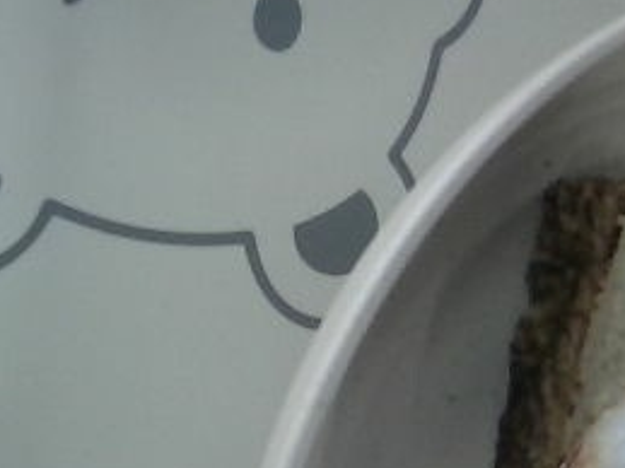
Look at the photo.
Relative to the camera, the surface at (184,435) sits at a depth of 193 millimeters.
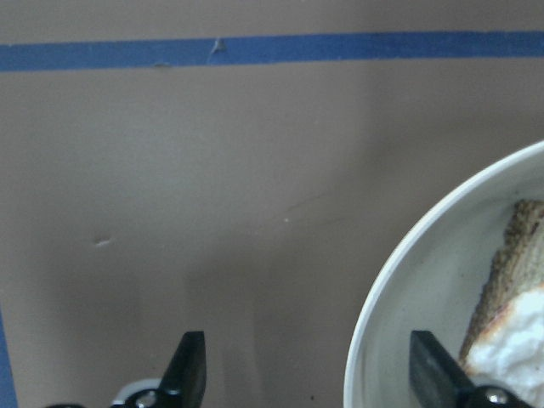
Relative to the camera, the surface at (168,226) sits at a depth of 157 millimeters.
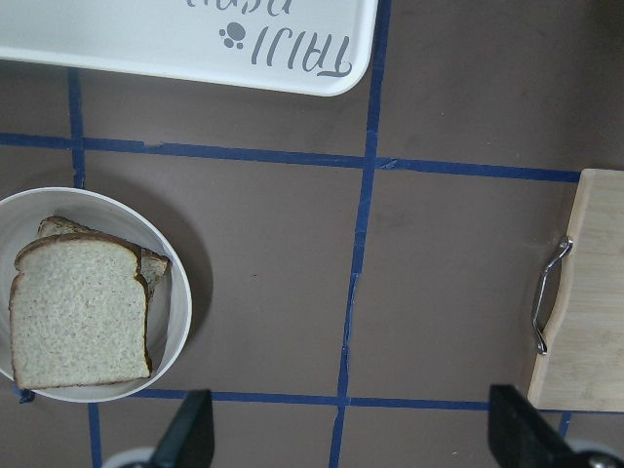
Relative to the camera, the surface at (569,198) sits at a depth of 403 millimeters.
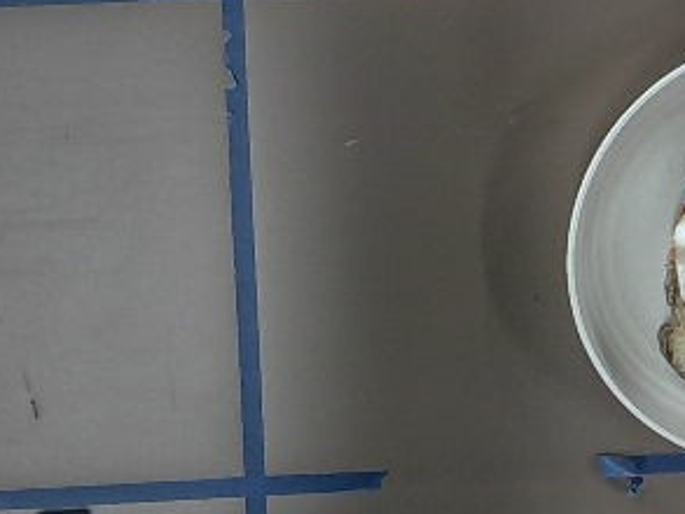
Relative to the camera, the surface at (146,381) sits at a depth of 525 millimeters.
